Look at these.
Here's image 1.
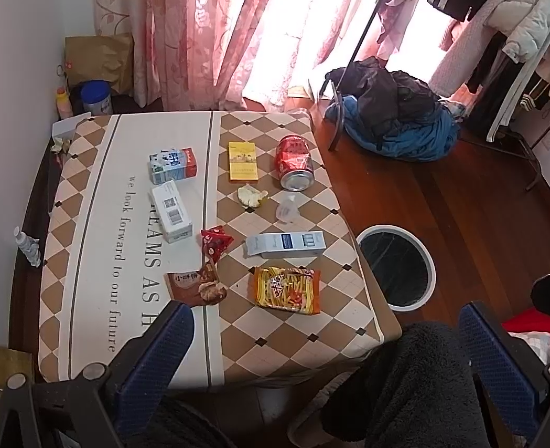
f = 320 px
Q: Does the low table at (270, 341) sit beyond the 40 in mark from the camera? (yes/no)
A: No
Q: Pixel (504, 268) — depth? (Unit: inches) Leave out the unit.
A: 46.0
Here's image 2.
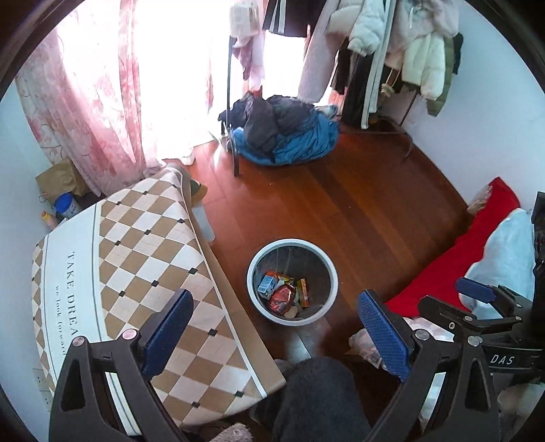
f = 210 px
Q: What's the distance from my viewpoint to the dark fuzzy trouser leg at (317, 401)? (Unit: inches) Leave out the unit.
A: 9.0
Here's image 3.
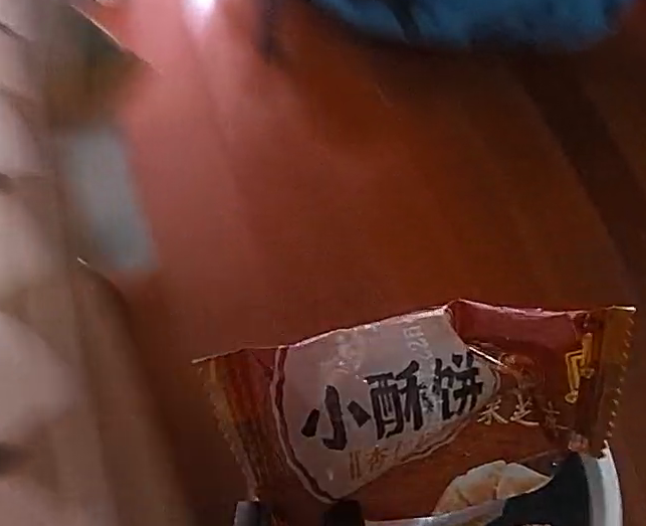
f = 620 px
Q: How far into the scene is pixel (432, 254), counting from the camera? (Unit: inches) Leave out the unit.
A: 29.8
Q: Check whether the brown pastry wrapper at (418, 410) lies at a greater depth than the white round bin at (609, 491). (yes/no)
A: No
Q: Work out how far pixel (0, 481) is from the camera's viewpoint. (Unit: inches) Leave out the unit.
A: 6.9
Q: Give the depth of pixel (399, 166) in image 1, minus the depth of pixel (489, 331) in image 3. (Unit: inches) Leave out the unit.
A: 49.6
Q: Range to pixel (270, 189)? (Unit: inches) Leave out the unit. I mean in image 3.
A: 30.2
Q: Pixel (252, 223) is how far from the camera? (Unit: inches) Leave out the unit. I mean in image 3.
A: 29.2
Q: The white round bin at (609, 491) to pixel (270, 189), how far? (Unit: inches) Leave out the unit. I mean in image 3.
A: 21.1
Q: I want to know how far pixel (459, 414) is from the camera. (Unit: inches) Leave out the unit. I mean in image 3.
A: 4.5
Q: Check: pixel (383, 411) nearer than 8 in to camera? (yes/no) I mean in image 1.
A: No
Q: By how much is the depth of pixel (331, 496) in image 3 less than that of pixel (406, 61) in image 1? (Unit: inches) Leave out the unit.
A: 48.0
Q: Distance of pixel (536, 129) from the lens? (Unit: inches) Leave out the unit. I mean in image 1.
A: 59.1
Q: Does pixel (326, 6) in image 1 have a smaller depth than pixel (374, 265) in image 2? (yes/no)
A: No
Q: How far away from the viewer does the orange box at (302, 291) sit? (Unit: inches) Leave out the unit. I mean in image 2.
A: 27.5
